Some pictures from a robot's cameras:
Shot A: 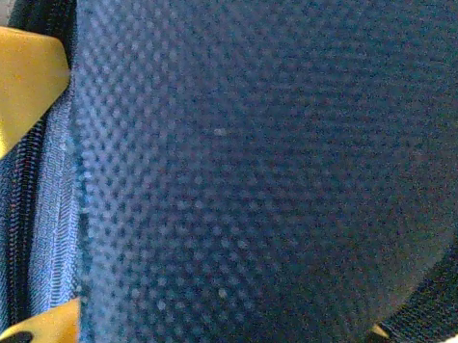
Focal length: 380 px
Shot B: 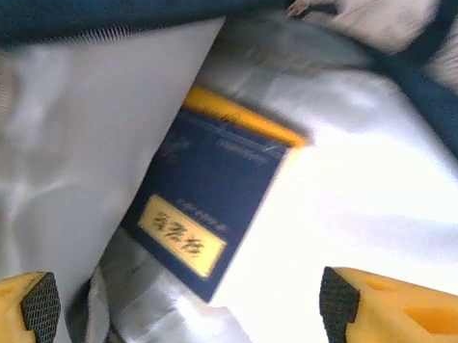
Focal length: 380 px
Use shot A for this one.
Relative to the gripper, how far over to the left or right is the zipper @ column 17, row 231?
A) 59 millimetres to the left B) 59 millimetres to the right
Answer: A
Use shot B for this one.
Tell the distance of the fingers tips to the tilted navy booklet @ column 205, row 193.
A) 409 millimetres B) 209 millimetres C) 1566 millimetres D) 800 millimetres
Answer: B
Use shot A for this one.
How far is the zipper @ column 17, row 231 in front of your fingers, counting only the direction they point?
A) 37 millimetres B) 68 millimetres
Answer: A
